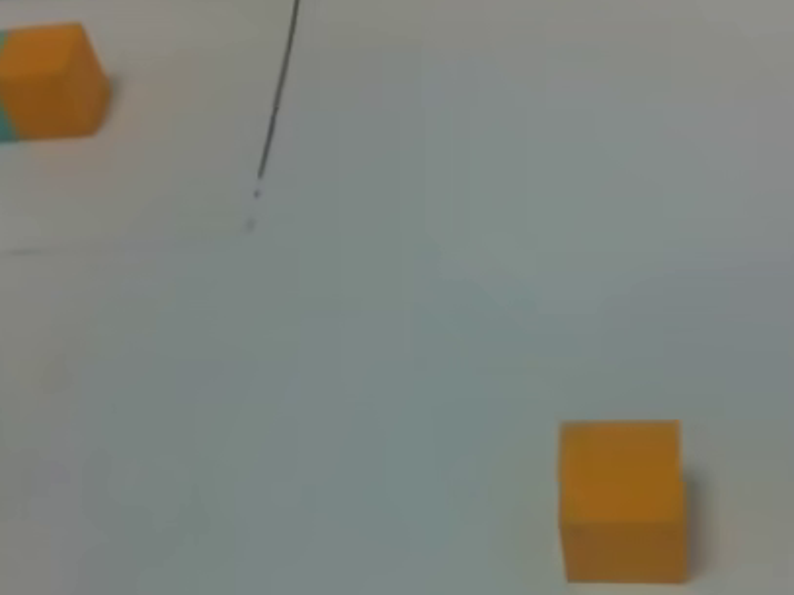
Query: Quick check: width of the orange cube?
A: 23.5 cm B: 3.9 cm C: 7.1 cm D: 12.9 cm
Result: B
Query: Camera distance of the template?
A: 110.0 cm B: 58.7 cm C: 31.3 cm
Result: B
